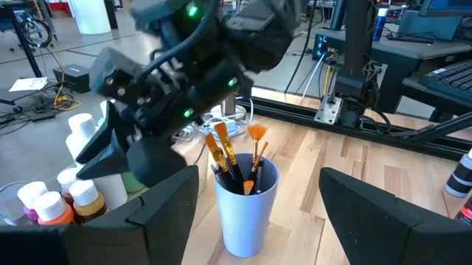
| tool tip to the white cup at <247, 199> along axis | 11.8 centimetres. |
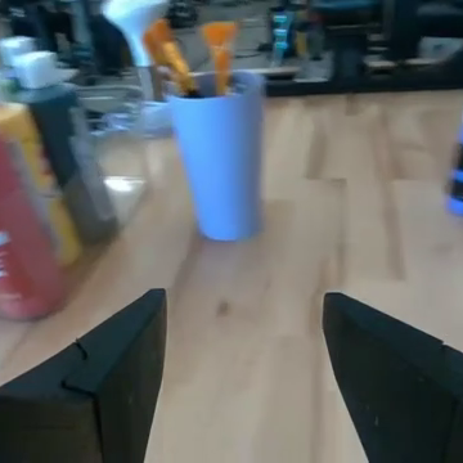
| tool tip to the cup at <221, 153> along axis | 22.5 centimetres. |
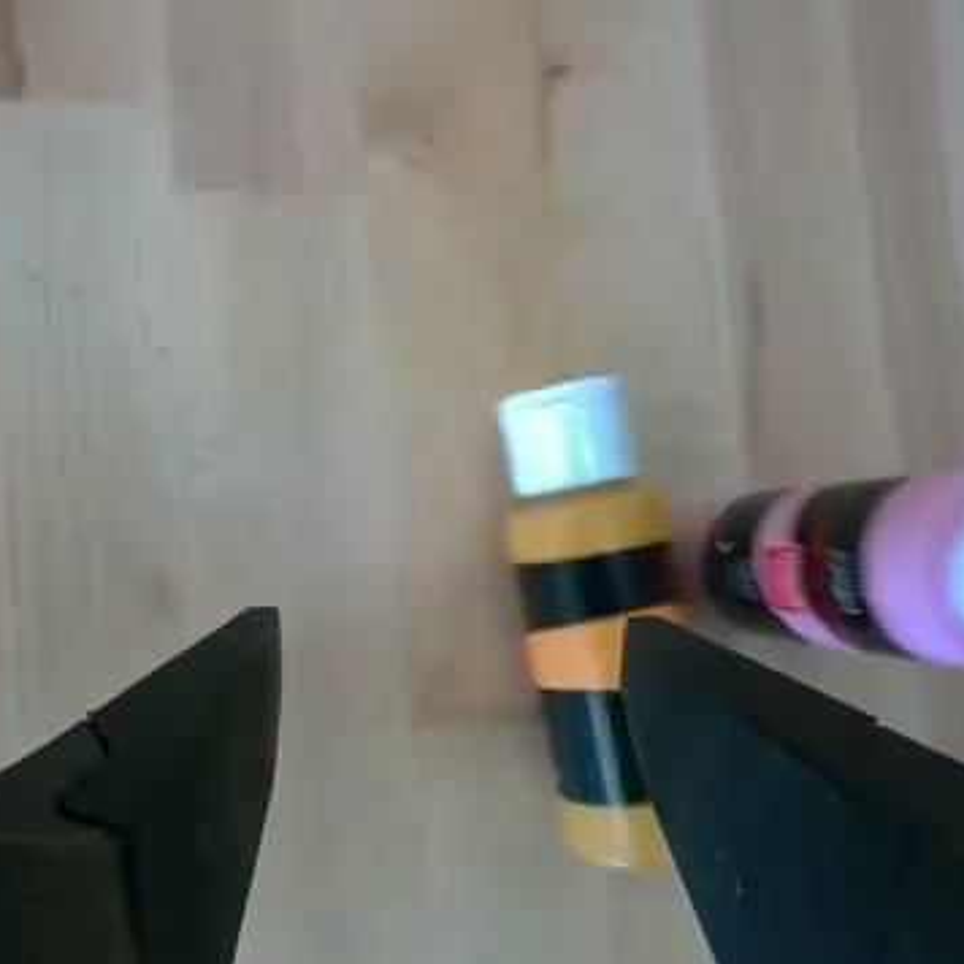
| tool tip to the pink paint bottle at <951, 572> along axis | 2.4 centimetres. |
